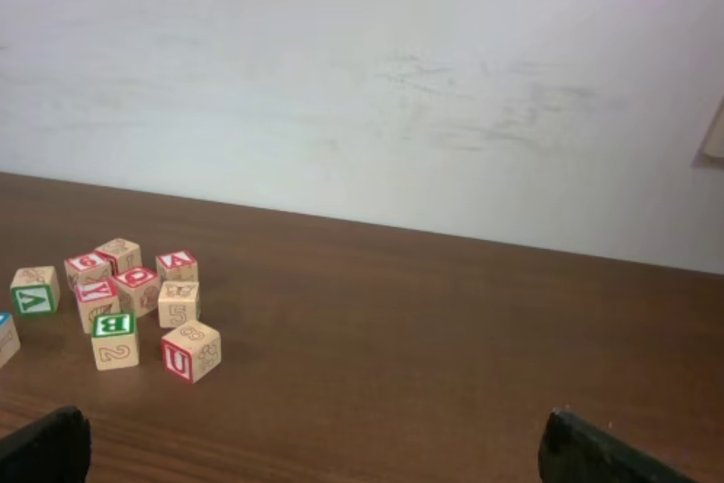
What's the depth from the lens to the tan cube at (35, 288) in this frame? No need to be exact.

40 cm

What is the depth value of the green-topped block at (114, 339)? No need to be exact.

35 cm

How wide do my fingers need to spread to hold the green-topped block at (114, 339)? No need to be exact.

3 cm

